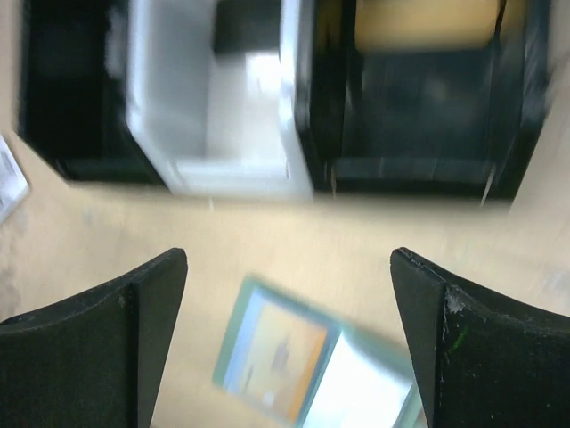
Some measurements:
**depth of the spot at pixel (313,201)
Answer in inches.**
10.8

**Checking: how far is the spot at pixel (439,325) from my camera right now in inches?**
4.0

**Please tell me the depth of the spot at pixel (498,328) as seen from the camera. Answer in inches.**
2.9

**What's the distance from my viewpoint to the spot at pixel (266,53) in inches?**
11.1

